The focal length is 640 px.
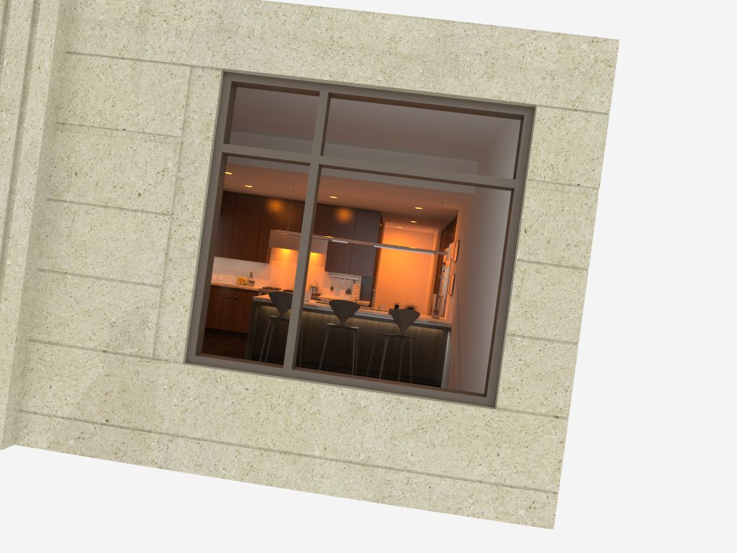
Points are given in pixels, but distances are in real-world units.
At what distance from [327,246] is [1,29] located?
23.9 ft

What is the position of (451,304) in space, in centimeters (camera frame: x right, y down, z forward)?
(116, 40, 892)

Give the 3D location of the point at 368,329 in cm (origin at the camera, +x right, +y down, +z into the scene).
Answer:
(1, 74, 890)

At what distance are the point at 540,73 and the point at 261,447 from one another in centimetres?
337

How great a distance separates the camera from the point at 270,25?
15.3 feet

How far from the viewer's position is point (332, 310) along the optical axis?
8.62 metres

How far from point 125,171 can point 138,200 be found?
0.24 metres

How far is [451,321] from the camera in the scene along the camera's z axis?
339 inches

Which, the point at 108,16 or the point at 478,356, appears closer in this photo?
the point at 108,16

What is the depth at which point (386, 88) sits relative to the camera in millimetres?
4652

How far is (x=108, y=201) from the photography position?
188 inches

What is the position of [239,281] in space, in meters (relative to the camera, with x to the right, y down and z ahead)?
(-2.38, 0.09, 11.76)

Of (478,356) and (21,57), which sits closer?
(21,57)

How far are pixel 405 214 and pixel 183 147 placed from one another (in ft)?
23.4

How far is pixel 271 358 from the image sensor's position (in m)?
9.05

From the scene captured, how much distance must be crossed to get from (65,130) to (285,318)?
420 cm

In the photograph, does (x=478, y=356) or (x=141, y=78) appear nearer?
(x=141, y=78)

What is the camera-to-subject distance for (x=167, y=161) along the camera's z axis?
4.73 meters

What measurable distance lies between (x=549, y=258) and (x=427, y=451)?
1.63 meters

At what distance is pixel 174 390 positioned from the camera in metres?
4.72

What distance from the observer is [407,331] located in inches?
349
